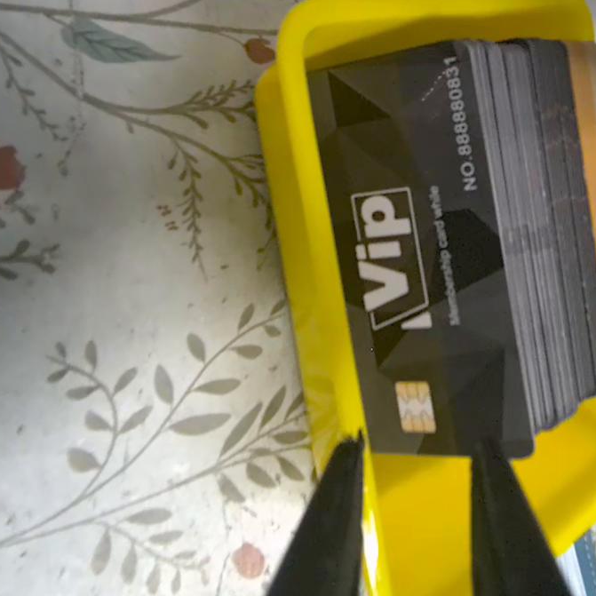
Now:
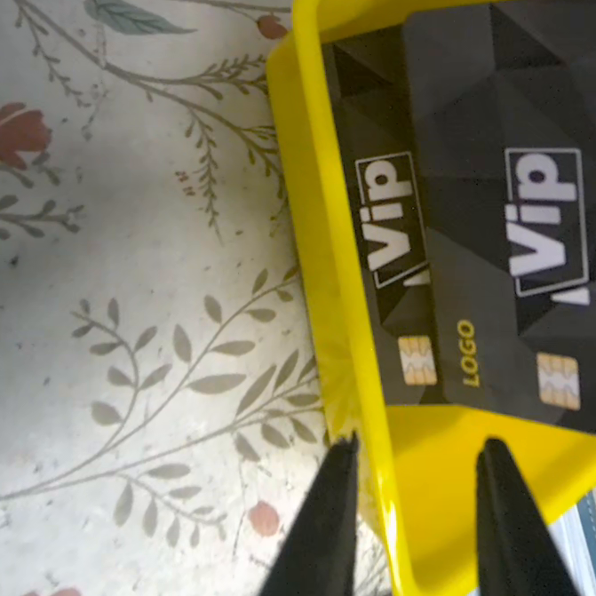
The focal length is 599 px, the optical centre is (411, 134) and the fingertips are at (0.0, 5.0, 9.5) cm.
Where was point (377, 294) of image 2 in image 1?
[373, 335]
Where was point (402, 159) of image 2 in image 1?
[400, 195]
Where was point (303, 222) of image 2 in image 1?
[290, 254]
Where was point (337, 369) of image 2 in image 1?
[326, 404]
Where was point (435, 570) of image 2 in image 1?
out of view
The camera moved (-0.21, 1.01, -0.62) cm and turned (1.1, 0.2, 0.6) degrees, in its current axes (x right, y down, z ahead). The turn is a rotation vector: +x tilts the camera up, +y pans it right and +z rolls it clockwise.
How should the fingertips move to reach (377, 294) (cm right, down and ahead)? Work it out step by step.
In image 1: (373, 335)
Lens distortion: small
Corrected for the turn = (373, 335) rotated by (-1.1, -0.2, -0.6) degrees = (373, 348)
Shift in y = 348 − 294 = 54 px
Pixels from centre = 348 − 134 = 214 px
Depth = (focal length × move down − pixels from centre × move ahead) ÷ shift = (599 × 1.01 − 214 × (-0.62)) ÷ 54 = (604.99 − (-132.68)) ÷ 54 = 737.67 ÷ 54 = 13.7 cm
Right of the camera ≈ -0.8 cm
Down from the camera ≈ 3.4 cm
From the fingertips = (right, down, depth) − fingertips = (-0.8, 3.4, 13.7) − (0.0, 5.0, 9.5) = (-0.8, -1.6, 4.2) cm
Is that point where the fingertips would close? no
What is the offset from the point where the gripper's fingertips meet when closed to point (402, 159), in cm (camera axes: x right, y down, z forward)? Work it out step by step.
In image 1: (400, 195)
Lens distortion: small
Corrected for the turn = (400, 195) rotated by (-1.1, -0.2, -0.6) degrees = (399, 207)
Shift in y = 207 − 159 = 48 px
Pixels from centre = 207 − 134 = 73 px
Depth = (focal length × move down − pixels from centre × move ahead) ÷ shift = (599 × 1.01 − 73 × (-0.62)) ÷ 48 = (604.99 − (-45.26)) ÷ 48 = 650.25 ÷ 48 = 13.5 cm
Right of the camera = (x − centre x) × depth ÷ focal length = (402 − 411) × 13.5 ÷ 599 = -0.2 cm
Down from the camera = (y − centre y) × depth ÷ focal length = (159 − 134) × 13.5 ÷ 599 = 0.6 cm
From the fingertips = (right, down, depth) − fingertips = (-0.2, 0.6, 13.5) − (0.0, 5.0, 9.5) = (-0.2, -4.4, 4.0) cm
Is that point where the fingertips would close? no
